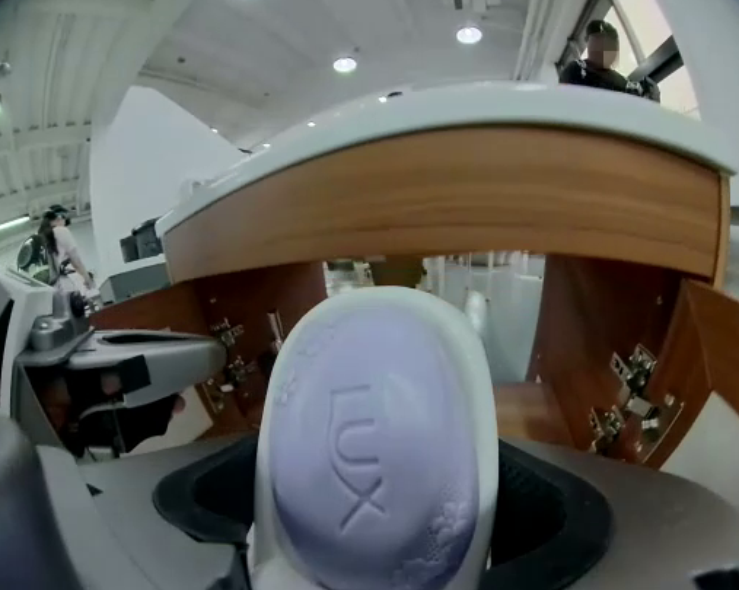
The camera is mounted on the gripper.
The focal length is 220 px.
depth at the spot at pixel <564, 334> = 0.296 m
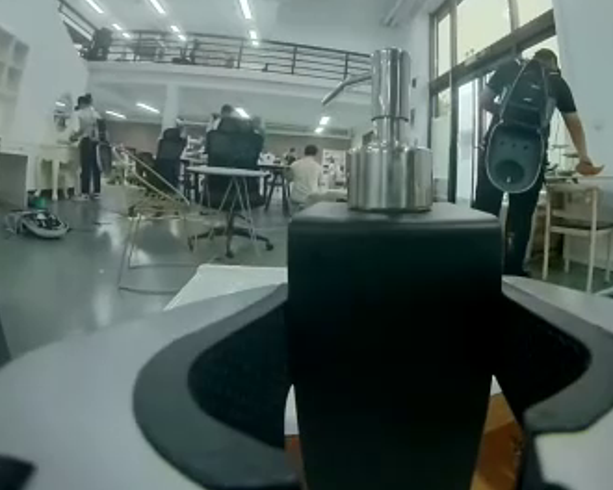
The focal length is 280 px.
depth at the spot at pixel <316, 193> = 3.225 m
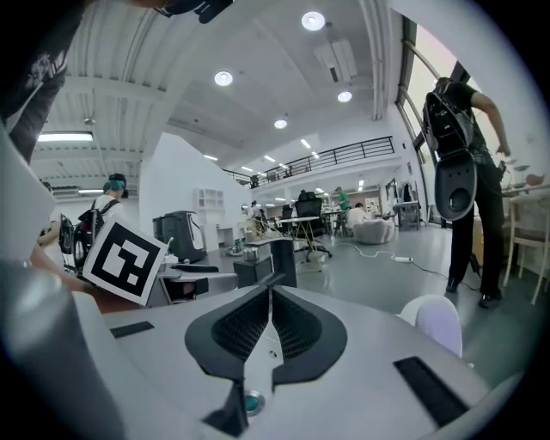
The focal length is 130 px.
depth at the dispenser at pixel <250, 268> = 0.248 m
